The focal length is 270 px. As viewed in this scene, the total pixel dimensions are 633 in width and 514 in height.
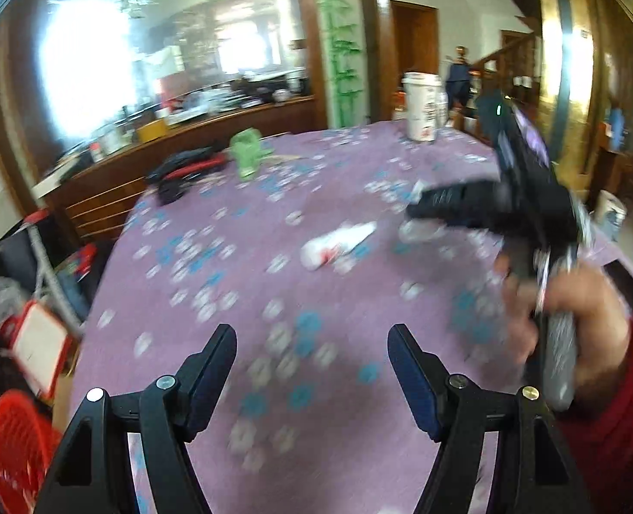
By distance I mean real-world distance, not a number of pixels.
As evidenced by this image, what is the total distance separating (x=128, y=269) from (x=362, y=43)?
3.471 ft

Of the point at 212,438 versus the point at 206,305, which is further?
the point at 206,305

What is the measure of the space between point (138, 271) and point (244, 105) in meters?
0.636

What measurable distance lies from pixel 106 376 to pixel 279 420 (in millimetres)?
207

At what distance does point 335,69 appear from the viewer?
32.69 inches

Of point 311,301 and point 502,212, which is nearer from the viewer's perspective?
point 502,212

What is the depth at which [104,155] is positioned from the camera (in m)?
0.683

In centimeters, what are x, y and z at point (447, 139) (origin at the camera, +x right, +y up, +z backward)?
(35.5, 31.7, -60.3)

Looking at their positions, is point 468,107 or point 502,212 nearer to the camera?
point 502,212

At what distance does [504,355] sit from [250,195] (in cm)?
44.4

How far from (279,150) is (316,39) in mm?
450

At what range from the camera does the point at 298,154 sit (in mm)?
583

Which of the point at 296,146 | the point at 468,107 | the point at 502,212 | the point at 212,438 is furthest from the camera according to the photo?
the point at 468,107

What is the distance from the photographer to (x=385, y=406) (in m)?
0.185

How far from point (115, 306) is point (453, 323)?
16.24 inches

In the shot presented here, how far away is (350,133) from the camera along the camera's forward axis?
26.80 inches

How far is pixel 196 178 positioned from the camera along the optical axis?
53.1 centimetres

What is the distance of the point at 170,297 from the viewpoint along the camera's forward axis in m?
0.291

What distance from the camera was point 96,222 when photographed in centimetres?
80.3

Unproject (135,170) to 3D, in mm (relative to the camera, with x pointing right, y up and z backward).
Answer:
(-612, 295, -713)

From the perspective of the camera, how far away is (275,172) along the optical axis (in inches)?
20.42

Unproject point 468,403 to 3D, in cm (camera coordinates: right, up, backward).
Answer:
(4.5, -4.3, -6.0)

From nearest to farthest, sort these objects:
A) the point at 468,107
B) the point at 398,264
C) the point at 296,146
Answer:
the point at 398,264 → the point at 296,146 → the point at 468,107
